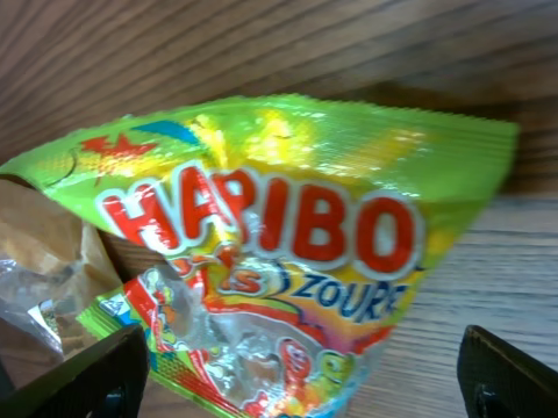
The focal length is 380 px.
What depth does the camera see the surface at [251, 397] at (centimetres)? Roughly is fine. 16 centimetres.
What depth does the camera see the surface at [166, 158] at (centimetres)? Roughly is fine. 11 centimetres.
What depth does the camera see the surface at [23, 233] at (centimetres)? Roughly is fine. 20 centimetres.
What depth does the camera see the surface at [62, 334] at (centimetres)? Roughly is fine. 19 centimetres.
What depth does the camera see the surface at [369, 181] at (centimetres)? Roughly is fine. 10 centimetres.
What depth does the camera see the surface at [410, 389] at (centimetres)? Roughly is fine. 16 centimetres.
